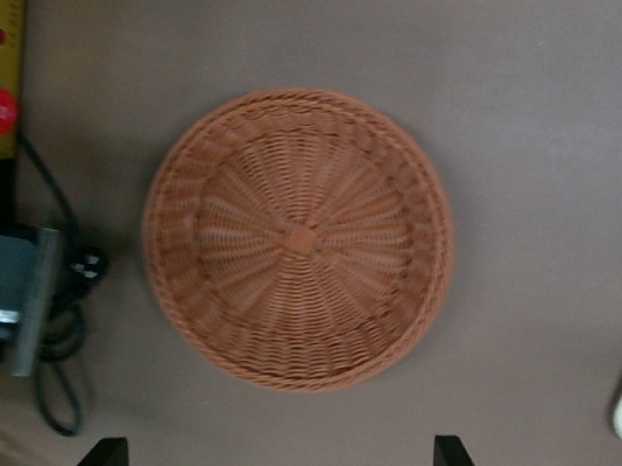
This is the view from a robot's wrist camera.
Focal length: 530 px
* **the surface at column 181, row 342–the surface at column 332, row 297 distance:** 7.0 inches
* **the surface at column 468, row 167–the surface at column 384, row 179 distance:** 3.4 inches
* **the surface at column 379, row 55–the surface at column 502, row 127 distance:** 5.5 inches
